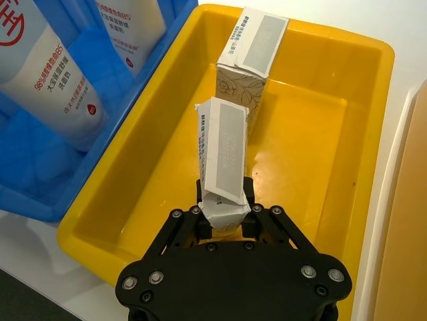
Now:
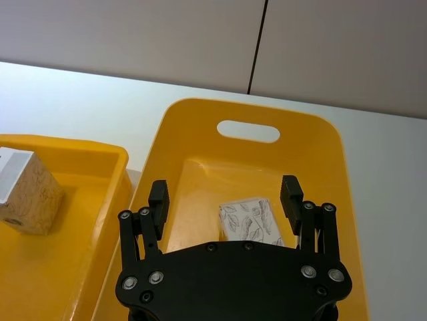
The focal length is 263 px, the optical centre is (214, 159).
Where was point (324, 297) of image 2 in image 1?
on the gripper
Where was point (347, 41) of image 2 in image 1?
out of view
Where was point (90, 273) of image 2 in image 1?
[358, 205]
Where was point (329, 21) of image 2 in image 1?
out of view
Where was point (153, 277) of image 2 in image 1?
on the gripper
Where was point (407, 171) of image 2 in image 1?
out of view
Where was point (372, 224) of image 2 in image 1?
out of view
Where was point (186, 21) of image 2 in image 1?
out of view
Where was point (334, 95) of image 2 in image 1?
out of view
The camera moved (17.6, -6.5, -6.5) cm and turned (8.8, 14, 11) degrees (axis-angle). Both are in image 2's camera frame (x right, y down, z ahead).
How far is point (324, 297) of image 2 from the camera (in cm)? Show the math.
Match in image 1: it moves with the camera, so can't triangulate
Estimated depth ≈ 9.6 cm
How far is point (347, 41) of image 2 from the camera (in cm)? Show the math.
Match in image 1: out of view, so can't triangulate
Estimated depth ≈ 34.7 cm
